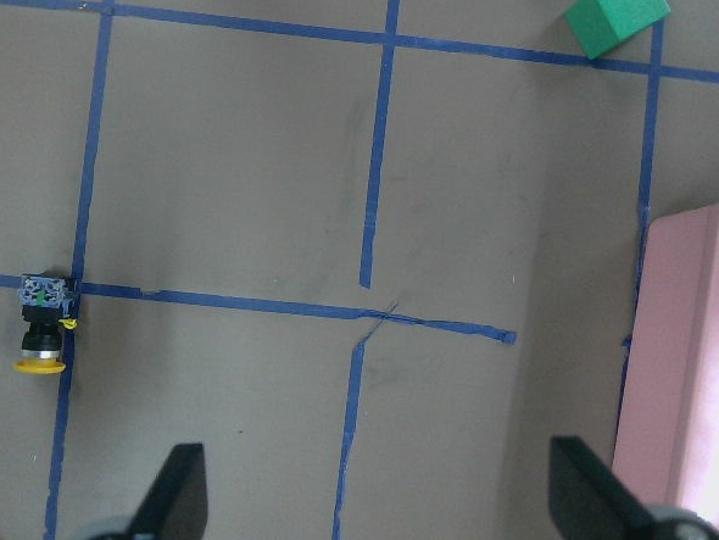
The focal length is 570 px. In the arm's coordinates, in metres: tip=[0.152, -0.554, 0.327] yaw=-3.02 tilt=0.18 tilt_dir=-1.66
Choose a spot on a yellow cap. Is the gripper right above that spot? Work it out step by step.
Yellow cap: at (29, 363)
Where the gripper would land: (333, 338)
Offset right in the picture ≈ -0.241 m
Offset up in the picture ≈ -0.013 m
Picture right, in the arm's axes = (cos(yaw), sin(yaw)) = (cos(-3.02), sin(-3.02)) = (-0.993, -0.121)
Picture up, in the arm's axes = (-sin(yaw), cos(yaw)) = (0.121, -0.993)
Move = offset right × picture right + offset up × picture up = -0.241 × (-0.993, -0.121) + (-0.013) × (0.121, -0.993) = (0.238, 0.042) m
Goal = tip + move = (0.152, -0.554) + (0.238, 0.042) = (0.390, -0.512) m
Length of the move = √(0.238² + 0.042²) = 0.242 m
Lined up (within 0.02 m)? 0.242 ≥ 0.02, so no
